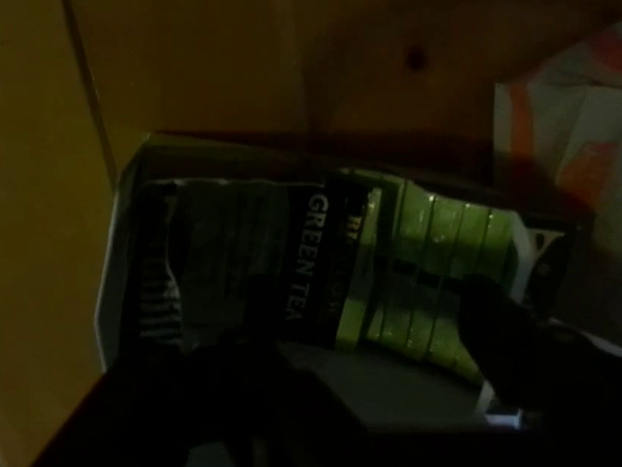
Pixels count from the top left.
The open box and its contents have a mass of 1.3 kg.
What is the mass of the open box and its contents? The open box and its contents have a mass of 1.3 kg.
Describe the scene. In dim light, an open box holding tea packaging and shiny green packets sits on a brown wooden surface. A pale item with orange-red markings lies at the right, and dark gripper shapes reach in from the bottom.
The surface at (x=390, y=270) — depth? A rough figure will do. 20 centimetres
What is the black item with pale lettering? Green tea packaging
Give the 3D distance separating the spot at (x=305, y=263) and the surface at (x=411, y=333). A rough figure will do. 5 centimetres
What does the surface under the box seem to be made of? It seems to be made of wood.
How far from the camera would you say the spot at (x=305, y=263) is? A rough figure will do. 19 centimetres
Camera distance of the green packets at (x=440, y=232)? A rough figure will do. 19 centimetres
